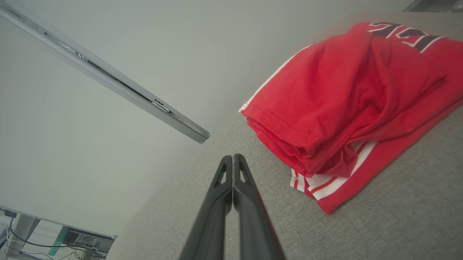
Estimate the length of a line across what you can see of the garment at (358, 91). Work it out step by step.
True span ~ 14.4 cm
Edges: (317, 43), (407, 149)
Span in the image = sqrt((407 - 317)**2 + (149 - 43)**2) = 139 px
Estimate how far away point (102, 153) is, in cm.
78.4
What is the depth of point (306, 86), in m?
0.182
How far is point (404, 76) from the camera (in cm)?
14.6
